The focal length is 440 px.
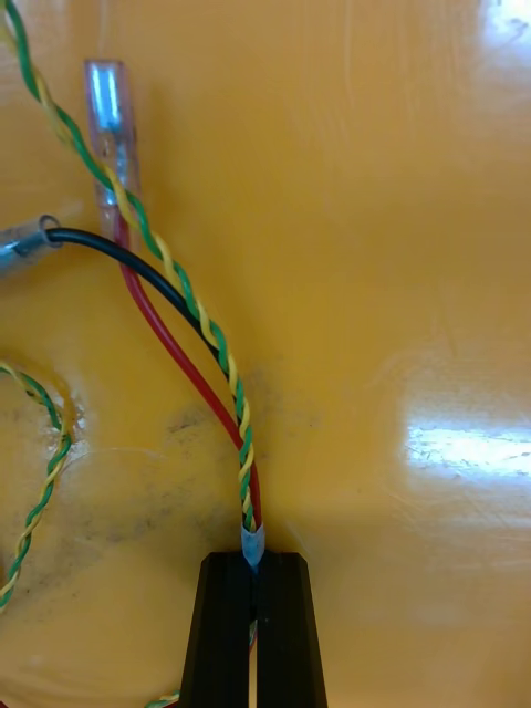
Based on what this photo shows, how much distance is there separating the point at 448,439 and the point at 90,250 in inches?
2.90

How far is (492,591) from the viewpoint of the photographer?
0.11 m

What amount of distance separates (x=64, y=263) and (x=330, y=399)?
0.05 meters

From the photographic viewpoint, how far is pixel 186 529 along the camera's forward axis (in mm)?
94

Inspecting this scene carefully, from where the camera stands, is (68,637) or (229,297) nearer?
(229,297)

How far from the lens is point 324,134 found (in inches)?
2.39

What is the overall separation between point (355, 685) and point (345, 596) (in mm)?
42

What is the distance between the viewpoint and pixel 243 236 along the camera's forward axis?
0.07m

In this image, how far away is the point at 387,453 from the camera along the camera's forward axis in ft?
0.28

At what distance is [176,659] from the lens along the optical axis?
11.6cm

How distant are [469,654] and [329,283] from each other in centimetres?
11.7

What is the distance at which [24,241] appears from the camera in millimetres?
61

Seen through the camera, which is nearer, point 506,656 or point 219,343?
point 219,343

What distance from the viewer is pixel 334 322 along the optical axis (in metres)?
0.07

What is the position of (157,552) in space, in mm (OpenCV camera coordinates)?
(-22, 44, 97)

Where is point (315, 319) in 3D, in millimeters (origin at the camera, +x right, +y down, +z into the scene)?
(10, -6, 73)

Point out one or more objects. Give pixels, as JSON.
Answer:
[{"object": "twisted cables", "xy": [217, 336]}]
